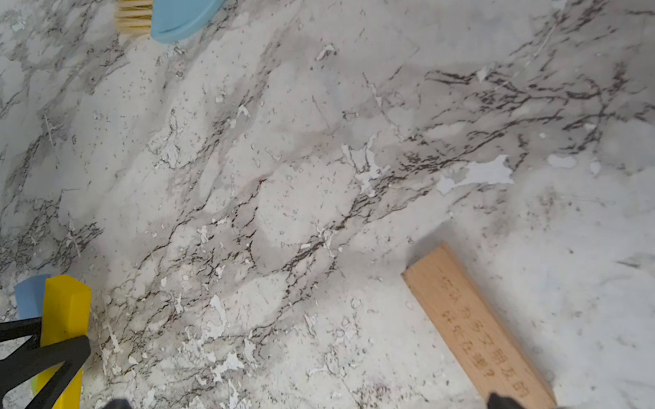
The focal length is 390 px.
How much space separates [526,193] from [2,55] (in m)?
0.44

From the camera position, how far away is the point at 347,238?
8.54 inches

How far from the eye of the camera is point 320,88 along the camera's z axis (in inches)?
8.70

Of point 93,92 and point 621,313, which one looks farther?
point 93,92

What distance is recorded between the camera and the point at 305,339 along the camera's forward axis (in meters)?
0.23

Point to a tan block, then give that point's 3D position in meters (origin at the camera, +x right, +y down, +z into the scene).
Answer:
(476, 333), at (0.066, 0.054, 0.181)

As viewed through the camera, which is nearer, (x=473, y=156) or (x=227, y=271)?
(x=473, y=156)

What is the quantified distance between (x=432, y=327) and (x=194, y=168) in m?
0.17

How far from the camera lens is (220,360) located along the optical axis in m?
0.25

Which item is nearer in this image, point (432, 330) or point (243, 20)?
point (432, 330)

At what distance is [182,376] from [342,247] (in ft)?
0.48

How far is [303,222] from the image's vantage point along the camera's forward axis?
22.7cm

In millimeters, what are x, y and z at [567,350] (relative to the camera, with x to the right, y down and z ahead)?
(104, 60, 180)

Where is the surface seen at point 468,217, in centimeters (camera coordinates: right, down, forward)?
(6.7, 0.6, 19.4)

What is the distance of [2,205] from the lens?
0.34m

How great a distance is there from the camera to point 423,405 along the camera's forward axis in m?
0.20

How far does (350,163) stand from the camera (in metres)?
0.21

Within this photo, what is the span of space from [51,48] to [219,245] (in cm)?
23.0
